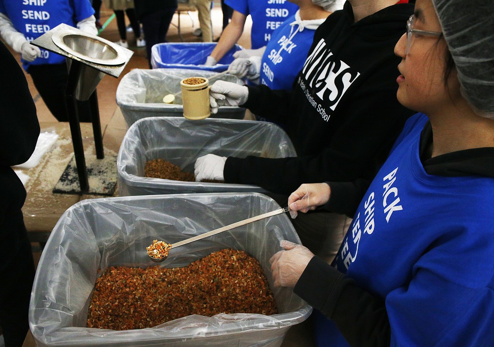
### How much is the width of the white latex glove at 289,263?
about 0.1 m

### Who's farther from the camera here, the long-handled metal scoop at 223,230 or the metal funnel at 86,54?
the metal funnel

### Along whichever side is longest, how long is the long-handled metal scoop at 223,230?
about 0.3 m

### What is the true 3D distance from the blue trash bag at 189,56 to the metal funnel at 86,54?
about 0.7 m

